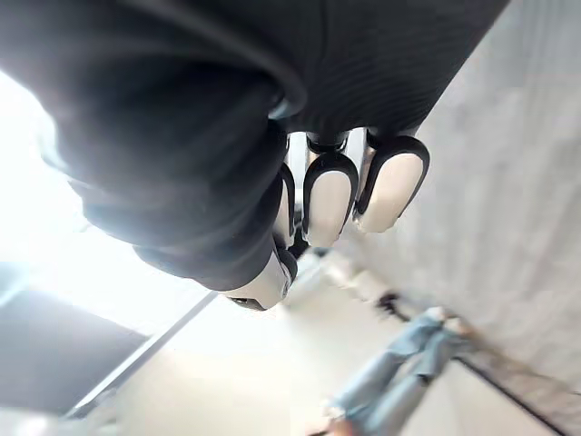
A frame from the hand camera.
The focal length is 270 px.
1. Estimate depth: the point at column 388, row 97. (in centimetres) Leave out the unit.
7.6
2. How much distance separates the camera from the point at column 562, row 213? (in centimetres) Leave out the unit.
67.1
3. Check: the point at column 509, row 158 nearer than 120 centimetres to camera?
yes
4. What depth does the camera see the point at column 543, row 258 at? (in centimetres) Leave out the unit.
81.7
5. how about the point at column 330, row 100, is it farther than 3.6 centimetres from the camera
yes
